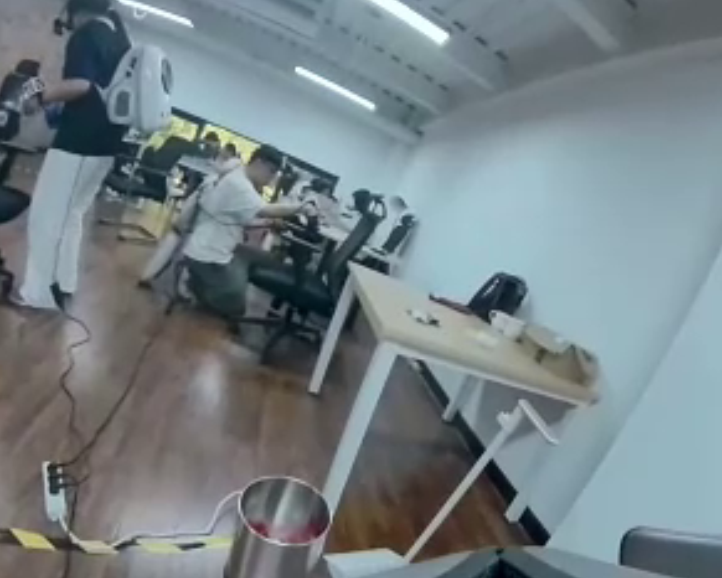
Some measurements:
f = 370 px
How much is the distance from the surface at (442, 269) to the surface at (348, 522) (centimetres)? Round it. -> 249 centimetres.
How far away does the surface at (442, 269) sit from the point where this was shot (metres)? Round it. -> 3.37 metres.
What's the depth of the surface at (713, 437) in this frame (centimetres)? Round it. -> 64 centimetres.
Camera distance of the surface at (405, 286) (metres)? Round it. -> 1.99 metres.
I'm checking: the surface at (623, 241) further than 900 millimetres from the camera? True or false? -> True.
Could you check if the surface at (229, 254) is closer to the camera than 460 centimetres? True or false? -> True.
